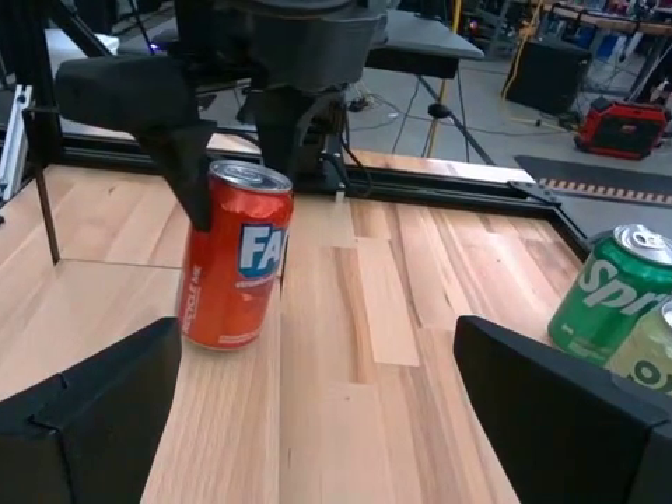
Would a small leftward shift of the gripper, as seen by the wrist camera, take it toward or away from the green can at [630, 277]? away from
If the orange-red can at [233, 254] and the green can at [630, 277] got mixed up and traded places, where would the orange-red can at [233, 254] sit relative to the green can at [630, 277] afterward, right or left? right
